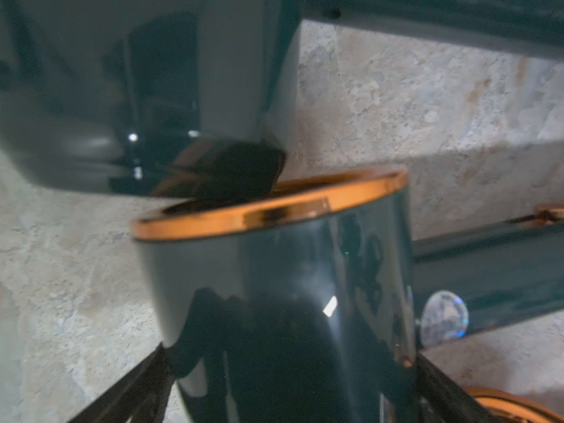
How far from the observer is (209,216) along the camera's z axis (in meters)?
0.053

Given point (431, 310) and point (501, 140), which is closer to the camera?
point (431, 310)

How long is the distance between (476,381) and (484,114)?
127mm

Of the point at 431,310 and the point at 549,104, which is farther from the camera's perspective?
the point at 549,104

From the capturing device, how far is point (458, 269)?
7.8 centimetres

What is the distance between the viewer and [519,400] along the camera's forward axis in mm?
115

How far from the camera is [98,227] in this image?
0.358ft

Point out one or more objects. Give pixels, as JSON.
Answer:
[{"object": "dark green hair dryer", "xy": [289, 293]}]

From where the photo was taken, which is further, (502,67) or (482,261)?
(502,67)

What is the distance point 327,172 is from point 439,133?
51mm

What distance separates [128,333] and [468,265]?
0.492ft

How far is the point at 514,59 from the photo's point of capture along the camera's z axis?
9.8 cm

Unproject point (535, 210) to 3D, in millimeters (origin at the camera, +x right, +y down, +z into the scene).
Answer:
(117, 0, 106)

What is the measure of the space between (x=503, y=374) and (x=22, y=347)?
0.814 ft

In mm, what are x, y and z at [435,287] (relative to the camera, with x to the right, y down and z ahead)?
(51, 24, 76)

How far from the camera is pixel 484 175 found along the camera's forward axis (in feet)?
0.345

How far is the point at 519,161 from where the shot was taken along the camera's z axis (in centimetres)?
10.4

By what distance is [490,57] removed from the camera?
9.8 cm
